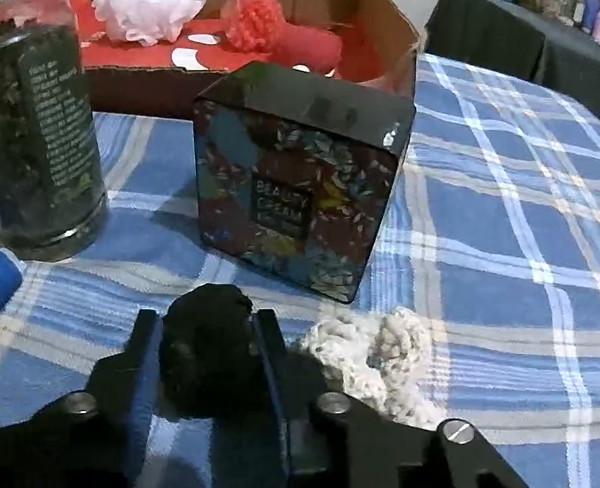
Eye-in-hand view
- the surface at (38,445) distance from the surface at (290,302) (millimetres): 105
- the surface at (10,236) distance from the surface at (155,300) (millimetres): 65
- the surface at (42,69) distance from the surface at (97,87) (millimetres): 111
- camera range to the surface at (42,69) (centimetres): 10.3
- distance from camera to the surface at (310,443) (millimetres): 73
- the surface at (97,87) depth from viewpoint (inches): 8.0
